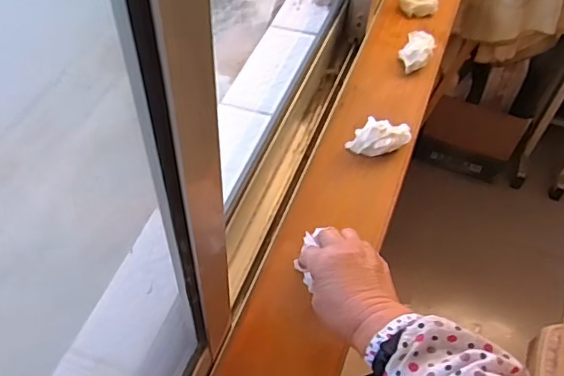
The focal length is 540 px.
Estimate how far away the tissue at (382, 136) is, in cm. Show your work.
Edges: (355, 130), (410, 142)
Actual size ~ 7.1 cm
Apparent size = sqrt((410 - 355)**2 + (142 - 130)**2) = 56 px
Depth = focal length * actual size / apparent size = 540 * 7.1 / 56 = 68.5 cm
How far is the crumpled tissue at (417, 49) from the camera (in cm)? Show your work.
Edges: (429, 32), (405, 74)
Actual size ~ 7.0 cm
Apparent size = sqrt((429 - 405)**2 + (74 - 32)**2) = 48 px
Depth = focal length * actual size / apparent size = 540 * 7.0 / 48 = 78.8 cm
